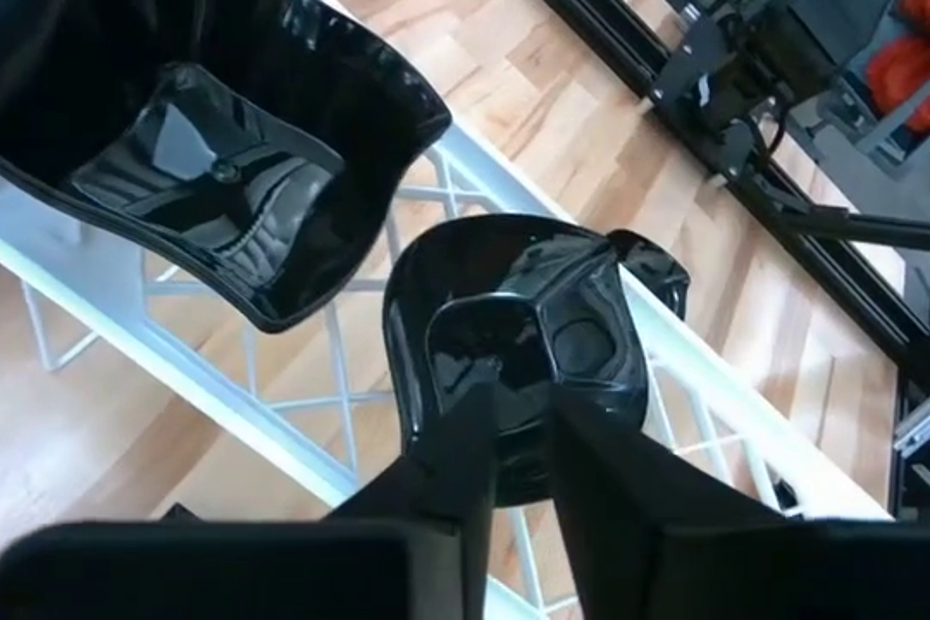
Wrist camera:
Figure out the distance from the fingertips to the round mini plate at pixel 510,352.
around 5.0 cm
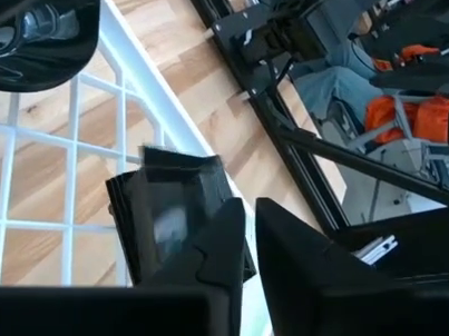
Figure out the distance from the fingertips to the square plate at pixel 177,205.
around 5.1 cm
